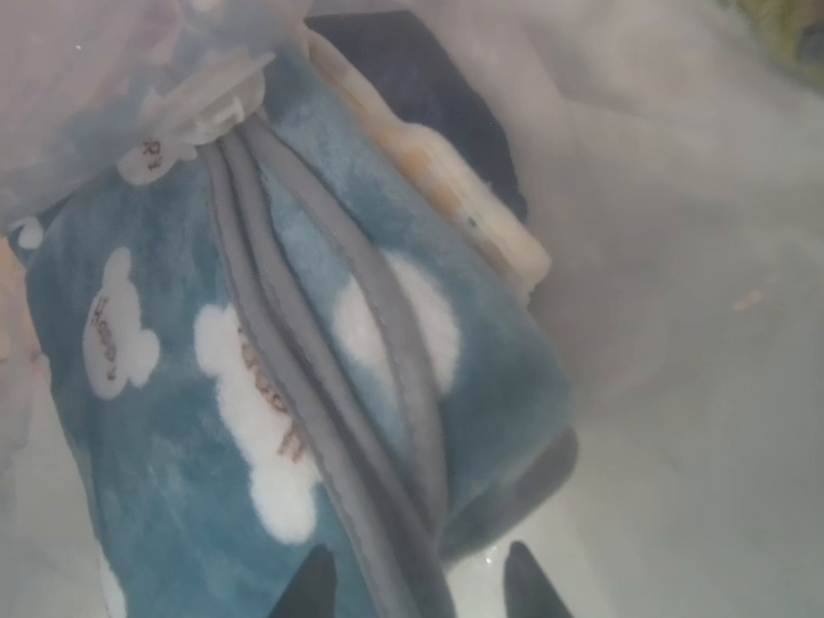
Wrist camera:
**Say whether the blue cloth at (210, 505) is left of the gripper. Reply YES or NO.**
YES

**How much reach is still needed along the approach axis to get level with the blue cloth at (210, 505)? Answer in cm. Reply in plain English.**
Looks like 4.2 centimetres.

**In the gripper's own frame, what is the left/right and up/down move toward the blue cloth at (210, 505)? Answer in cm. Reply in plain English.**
You'd move 6.8 centimetres to the left and 3.2 centimetres down.

